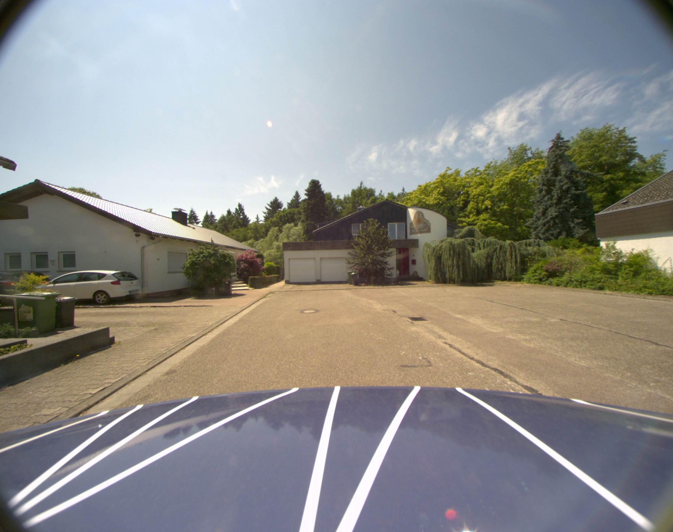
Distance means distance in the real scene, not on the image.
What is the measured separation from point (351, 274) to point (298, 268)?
196 inches

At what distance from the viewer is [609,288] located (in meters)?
10.8

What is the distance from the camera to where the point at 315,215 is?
146 ft

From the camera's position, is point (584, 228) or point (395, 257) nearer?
point (395, 257)

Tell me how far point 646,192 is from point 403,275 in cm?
1502

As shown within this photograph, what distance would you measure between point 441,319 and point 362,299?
5028mm

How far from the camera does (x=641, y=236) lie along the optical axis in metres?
12.3

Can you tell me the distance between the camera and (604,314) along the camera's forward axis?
7099mm

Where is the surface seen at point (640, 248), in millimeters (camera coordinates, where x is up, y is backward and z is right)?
(1048, -12356, 15834)

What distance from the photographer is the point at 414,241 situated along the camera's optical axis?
2019 centimetres

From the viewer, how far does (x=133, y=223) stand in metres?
13.1

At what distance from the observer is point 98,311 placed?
9984 millimetres

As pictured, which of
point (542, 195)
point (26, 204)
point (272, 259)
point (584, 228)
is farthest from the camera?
point (272, 259)

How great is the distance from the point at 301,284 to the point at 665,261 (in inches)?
828

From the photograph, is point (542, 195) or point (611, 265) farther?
point (542, 195)

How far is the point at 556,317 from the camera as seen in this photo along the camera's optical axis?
275 inches

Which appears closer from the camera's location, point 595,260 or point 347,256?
point 595,260

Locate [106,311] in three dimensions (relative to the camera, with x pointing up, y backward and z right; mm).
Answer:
(-1794, -9989, -9778)

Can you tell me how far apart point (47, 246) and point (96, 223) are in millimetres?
3091

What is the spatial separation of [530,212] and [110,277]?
49370 millimetres

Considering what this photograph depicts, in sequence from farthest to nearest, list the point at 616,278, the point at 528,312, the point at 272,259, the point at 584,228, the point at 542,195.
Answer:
the point at 272,259, the point at 542,195, the point at 584,228, the point at 616,278, the point at 528,312

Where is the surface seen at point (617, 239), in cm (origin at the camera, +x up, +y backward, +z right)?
(166, -1338, 1583)

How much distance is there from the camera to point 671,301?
28.1 feet
